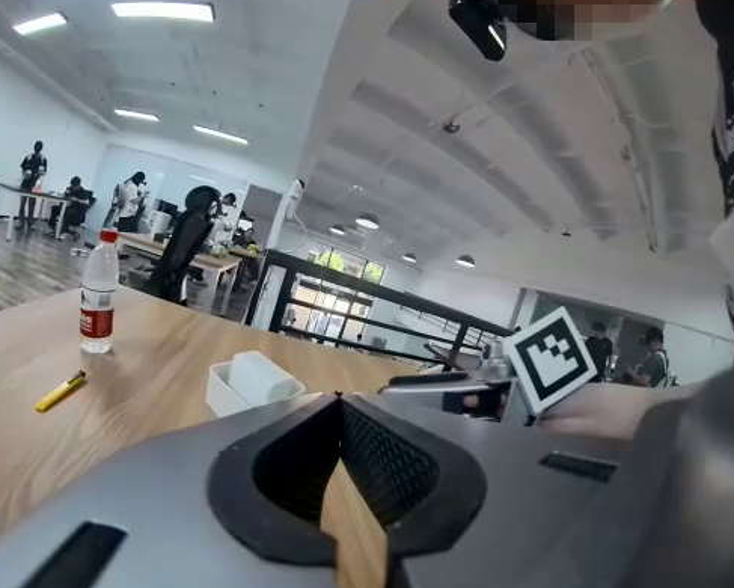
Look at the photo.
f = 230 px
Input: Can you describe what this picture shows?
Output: A tilted wrist or gripper camera view shows a wooden table with a few objects on it in a large white room, with people working at tables in the background.
Input: how far away is the spot at pixel [252, 386] from the camera in this shot
Round it.
Output: Its depth is about 0.3 meters.
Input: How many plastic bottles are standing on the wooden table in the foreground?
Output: There is one plastic bottle on the table.
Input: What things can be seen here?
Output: In view are a bottle with a red cap, a yellow pen-like object, a white box, a black-and-white square marker, a black office chair, a dark railing, ceiling lights and several people.
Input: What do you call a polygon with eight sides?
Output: A polygon with eight sides is called an octagon.
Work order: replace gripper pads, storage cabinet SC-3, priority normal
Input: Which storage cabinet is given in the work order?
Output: Storage cabinet SC-3
